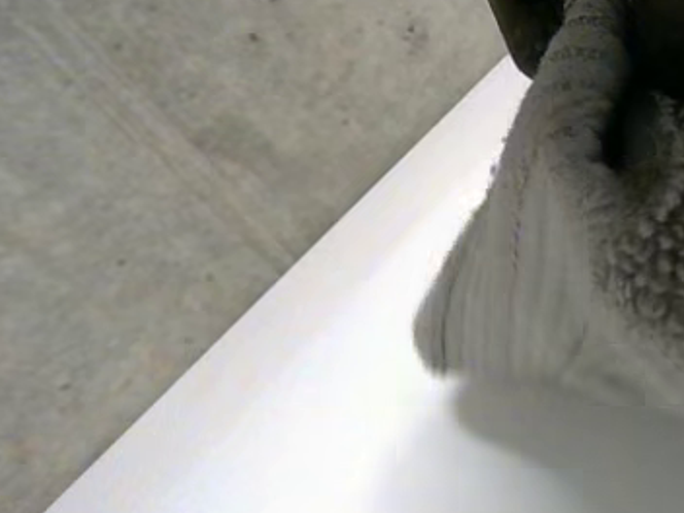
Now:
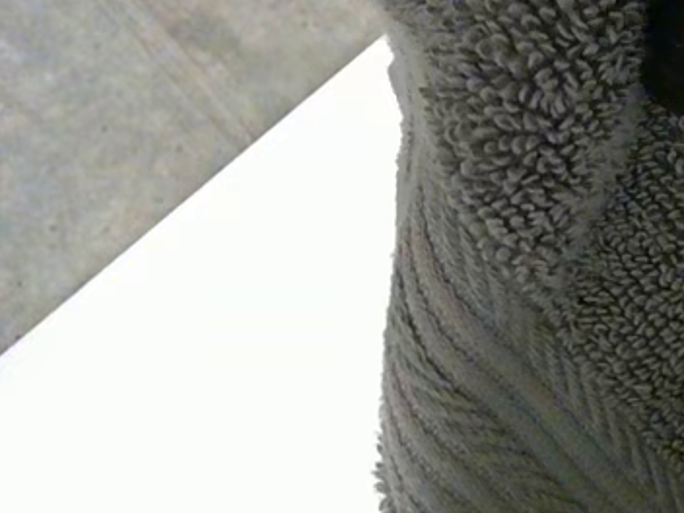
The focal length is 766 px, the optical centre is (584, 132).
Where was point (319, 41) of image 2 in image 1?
[364, 139]
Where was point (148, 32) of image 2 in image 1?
[170, 145]
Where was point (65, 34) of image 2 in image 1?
[74, 155]
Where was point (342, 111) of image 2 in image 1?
[395, 217]
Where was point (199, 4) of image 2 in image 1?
[226, 109]
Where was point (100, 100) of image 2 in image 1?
[116, 228]
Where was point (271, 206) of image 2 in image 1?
[316, 342]
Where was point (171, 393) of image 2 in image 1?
out of view
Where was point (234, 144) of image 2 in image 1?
[273, 267]
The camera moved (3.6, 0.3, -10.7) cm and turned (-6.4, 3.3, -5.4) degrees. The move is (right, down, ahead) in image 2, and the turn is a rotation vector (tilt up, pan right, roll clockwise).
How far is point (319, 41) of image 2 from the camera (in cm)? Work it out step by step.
In image 1: (364, 139)
Lens distortion: small
Corrected for the turn = (364, 139) rotated by (6.4, -3.3, 5.4) degrees = (318, 29)
Parallax in y = 29 - 41 = -12 px
Pixels from centre = 29 - 132 = -103 px
Depth = (focal length * move down - pixels from centre * move ahead) / parallax = (766 * 0.3 - (-103) * (-10.7)) / (-12) = (229.8 - 1102.1) / (-12) = -872.3 / (-12) = 72.7 cm
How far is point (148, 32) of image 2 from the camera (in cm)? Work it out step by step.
In image 1: (170, 145)
Lens distortion: small
Corrected for the turn = (170, 145) rotated by (6.4, -3.3, 5.4) degrees = (113, 15)
Parallax in x = 113 - 148 = -35 px
Pixels from centre = 113 - 584 = -471 px
Depth = (focal length * move right - pixels from centre * move ahead) / parallax = (766 * 3.6 - (-471) * (-10.7)) / (-35) = (2757.6 - 5039.7) / (-35) = -2282.1 / (-35) = 65.2 cm
